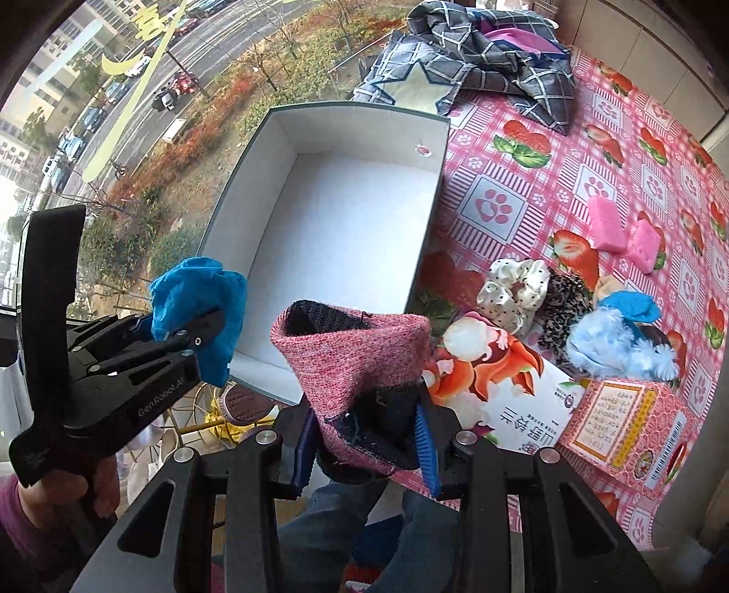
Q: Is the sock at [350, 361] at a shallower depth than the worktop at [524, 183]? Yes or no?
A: Yes
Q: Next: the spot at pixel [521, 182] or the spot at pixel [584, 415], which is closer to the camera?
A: The spot at pixel [584, 415]
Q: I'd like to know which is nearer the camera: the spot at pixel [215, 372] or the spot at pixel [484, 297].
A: The spot at pixel [215, 372]
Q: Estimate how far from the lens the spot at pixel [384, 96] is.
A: 32 cm
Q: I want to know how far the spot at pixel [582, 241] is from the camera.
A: 27 cm
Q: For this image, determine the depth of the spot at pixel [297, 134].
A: 28 cm
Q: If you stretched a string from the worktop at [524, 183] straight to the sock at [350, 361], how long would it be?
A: 34 cm
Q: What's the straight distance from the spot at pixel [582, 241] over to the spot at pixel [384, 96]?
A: 34 cm
